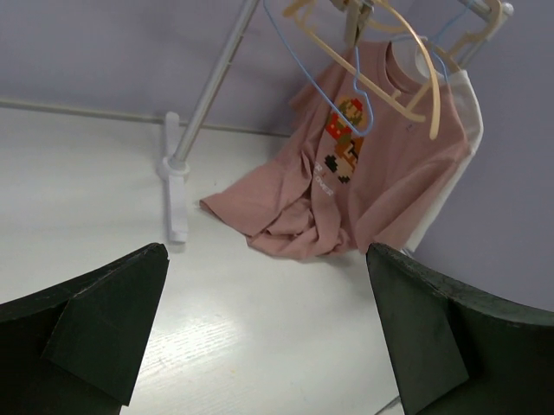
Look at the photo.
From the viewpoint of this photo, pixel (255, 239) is 65 cm away.
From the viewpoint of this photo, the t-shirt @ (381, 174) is 69 cm away.
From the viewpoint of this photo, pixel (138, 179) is 62 cm away.
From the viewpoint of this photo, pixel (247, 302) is 55 cm away.
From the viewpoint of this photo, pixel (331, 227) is 71 cm away.
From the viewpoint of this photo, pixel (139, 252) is 13 cm away.
